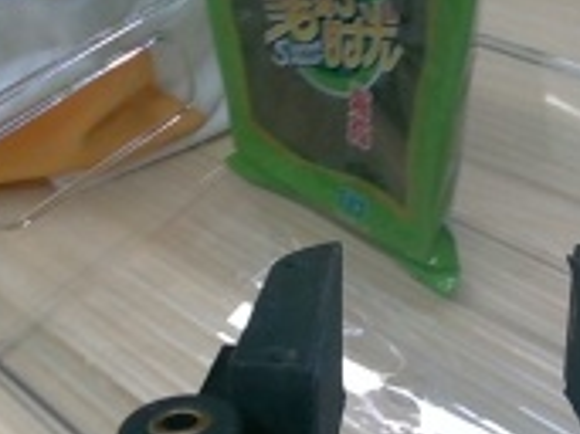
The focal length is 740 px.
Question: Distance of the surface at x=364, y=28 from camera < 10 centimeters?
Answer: No

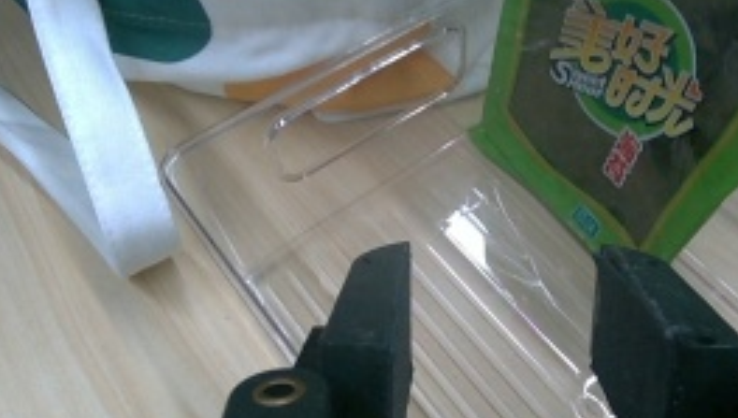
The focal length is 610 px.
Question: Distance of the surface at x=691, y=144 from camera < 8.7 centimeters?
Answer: No

